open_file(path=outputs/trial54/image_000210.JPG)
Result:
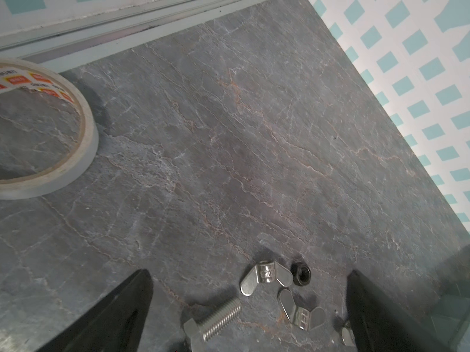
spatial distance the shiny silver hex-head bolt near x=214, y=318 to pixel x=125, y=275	79 millimetres
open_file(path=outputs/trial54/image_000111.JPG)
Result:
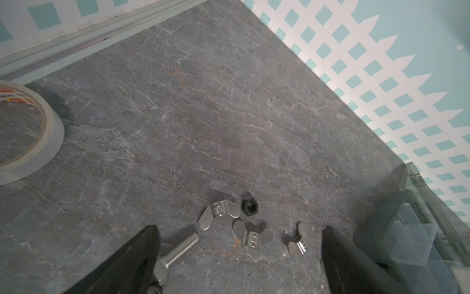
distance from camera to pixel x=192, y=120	252 millimetres
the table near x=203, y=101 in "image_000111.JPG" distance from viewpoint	272 millimetres
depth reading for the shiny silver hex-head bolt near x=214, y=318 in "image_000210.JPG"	170 millimetres
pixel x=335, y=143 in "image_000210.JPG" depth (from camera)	313 millimetres
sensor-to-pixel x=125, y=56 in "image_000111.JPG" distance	243 millimetres
